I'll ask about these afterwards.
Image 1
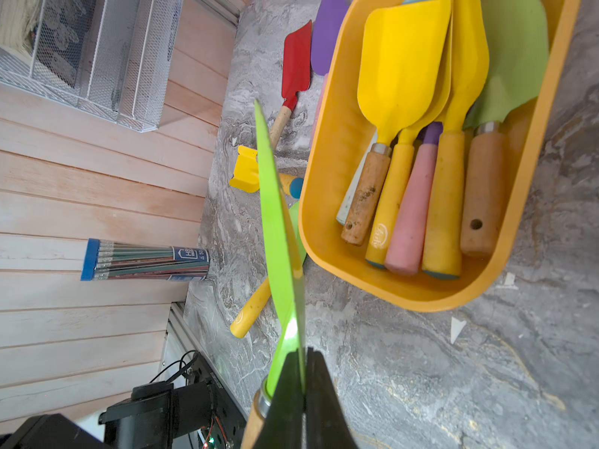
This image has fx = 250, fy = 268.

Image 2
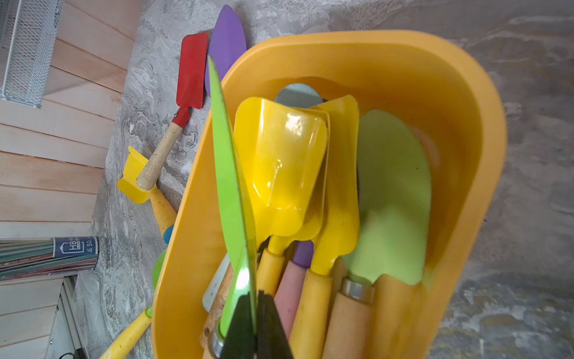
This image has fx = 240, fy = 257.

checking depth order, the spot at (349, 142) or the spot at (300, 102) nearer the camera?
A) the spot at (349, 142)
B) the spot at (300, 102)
A)

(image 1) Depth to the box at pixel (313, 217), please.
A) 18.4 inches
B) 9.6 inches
B)

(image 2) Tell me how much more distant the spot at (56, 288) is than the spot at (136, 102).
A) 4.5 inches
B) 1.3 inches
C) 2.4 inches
A)

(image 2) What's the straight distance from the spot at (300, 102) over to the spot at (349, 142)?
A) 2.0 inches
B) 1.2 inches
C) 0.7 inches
A)

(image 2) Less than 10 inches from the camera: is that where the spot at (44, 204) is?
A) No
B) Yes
A)

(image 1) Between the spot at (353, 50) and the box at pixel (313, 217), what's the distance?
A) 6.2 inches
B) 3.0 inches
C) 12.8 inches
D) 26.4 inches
A)

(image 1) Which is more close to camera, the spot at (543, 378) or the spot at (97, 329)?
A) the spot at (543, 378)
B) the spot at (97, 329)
A)

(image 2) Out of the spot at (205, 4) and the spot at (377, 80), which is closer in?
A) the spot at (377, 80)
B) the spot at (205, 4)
A)

